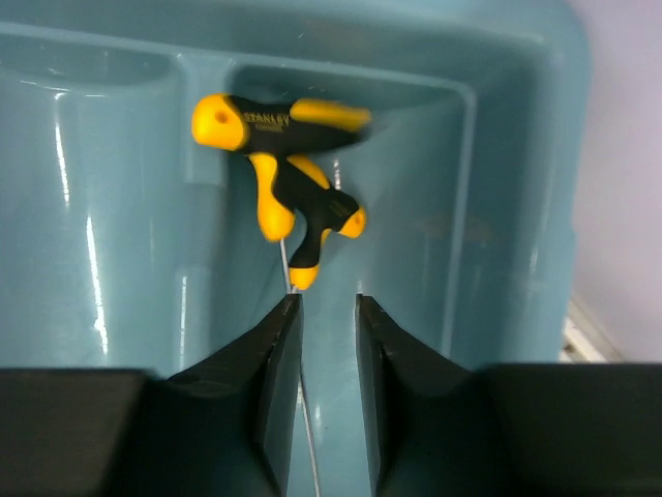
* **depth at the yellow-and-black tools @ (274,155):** 6.5 inches
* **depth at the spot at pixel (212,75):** 6.2 inches
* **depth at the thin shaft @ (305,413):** 8.6 inches
